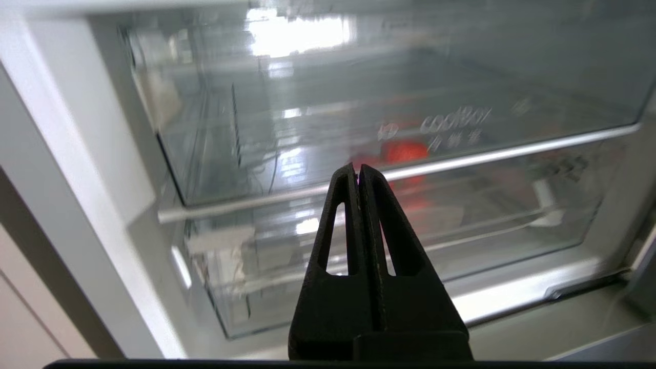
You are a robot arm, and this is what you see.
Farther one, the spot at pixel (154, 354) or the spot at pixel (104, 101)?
the spot at pixel (154, 354)

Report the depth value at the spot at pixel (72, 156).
19.5 centimetres

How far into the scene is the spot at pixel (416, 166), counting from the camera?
27.5 centimetres

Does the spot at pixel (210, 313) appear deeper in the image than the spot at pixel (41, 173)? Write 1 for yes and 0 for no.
1

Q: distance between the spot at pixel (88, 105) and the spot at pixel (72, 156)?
3.3 centimetres

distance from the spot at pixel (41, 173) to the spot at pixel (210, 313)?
18.0 centimetres

